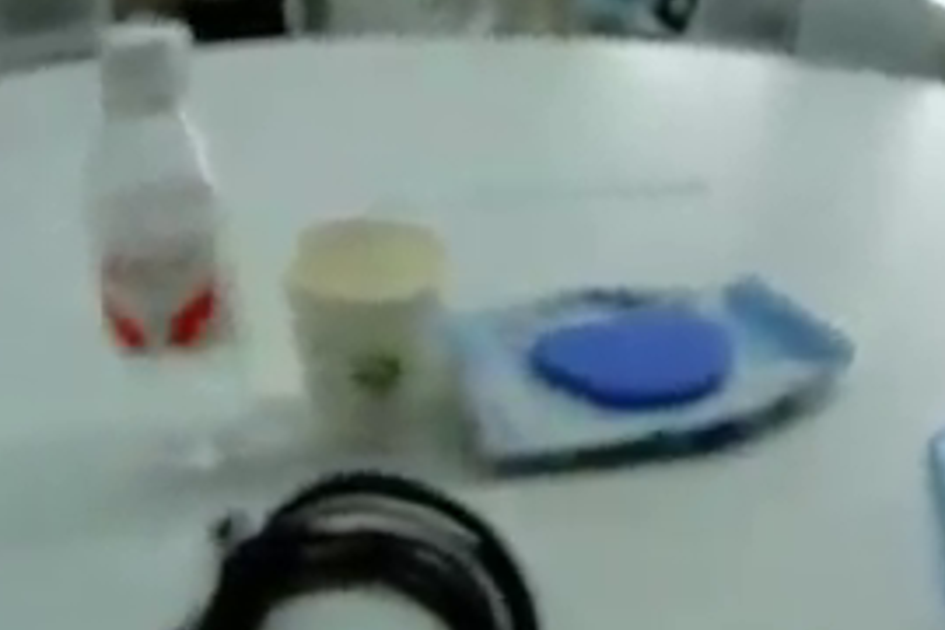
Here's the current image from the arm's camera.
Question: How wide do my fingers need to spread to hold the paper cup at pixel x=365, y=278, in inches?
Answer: 2.2

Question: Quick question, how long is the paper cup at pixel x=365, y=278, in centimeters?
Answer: 9.2

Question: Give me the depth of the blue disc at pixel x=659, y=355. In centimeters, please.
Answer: 37.3

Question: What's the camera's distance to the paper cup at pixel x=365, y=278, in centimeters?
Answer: 28.0

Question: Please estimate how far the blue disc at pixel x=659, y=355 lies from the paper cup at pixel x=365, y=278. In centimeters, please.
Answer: 16.3

